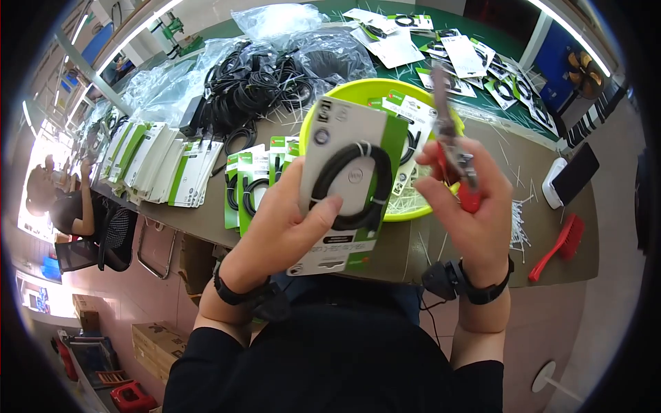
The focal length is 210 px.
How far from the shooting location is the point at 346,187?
0.192m

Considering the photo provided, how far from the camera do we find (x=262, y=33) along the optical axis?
0.575 meters

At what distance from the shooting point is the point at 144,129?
37.8cm

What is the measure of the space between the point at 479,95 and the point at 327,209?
2.011 feet

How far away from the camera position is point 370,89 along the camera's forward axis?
0.369m

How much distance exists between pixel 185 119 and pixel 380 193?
0.615m

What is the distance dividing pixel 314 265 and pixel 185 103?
2.357 feet

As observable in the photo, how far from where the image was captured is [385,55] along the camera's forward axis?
0.491 m

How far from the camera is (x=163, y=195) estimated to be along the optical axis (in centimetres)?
43.2

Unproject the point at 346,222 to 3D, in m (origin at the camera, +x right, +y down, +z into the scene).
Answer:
(0.015, 0.019, 0.192)

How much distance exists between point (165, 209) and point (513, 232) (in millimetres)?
849

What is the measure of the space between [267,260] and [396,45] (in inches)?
27.04

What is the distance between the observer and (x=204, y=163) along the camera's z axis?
46.4 cm

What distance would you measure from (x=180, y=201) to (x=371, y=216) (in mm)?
477

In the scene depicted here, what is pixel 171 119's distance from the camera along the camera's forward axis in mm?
445

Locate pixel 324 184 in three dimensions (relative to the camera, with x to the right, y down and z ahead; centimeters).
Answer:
(-0.4, -1.5, 17.3)

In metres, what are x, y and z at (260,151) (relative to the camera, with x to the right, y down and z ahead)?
(-0.147, -0.107, 0.428)

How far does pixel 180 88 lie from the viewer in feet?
1.759
